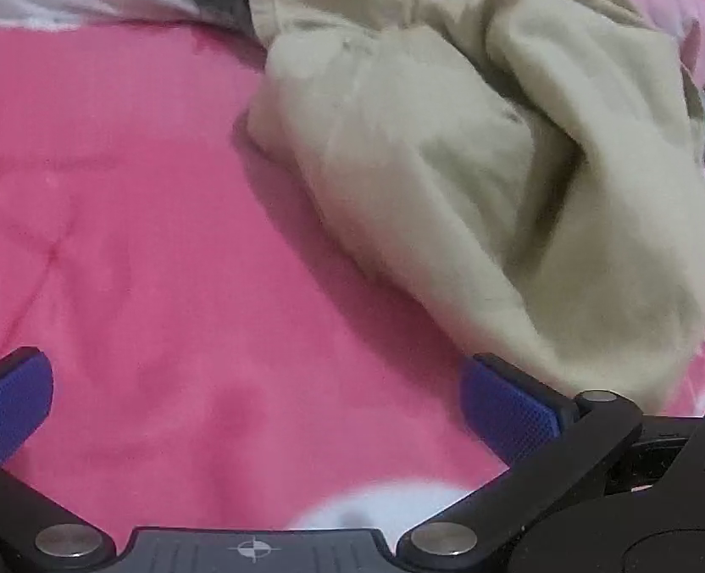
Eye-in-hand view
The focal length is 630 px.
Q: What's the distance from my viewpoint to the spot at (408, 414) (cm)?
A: 22.6 cm from the camera.
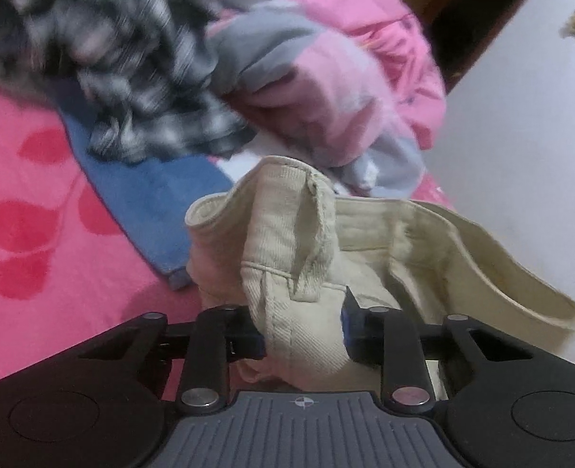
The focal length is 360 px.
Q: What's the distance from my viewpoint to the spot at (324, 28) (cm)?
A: 37.1 cm from the camera.
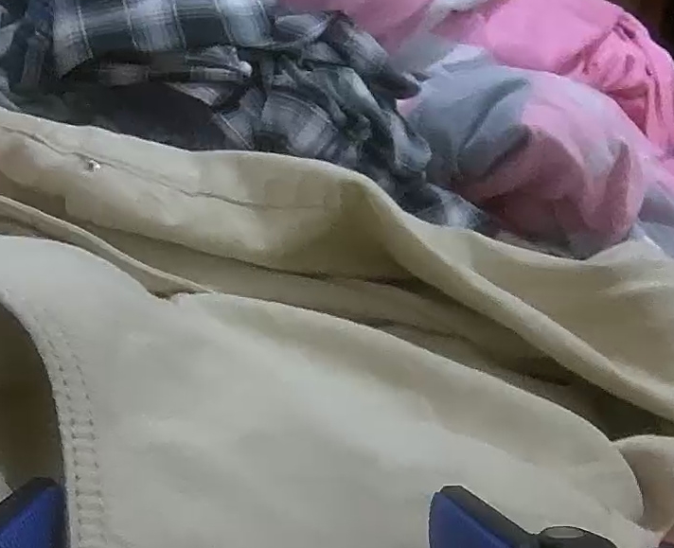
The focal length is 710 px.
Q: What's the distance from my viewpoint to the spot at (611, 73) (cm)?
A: 98.6 cm from the camera.
